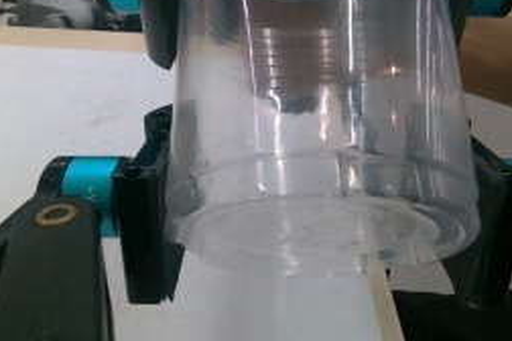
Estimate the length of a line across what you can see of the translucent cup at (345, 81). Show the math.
Actual size: about 5.3 cm
Endpoints: (179, 81), (458, 81)
Size in the image = 458 - 179 = 279 px
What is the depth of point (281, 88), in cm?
7.7
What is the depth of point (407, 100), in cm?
7.7
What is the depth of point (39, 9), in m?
1.826
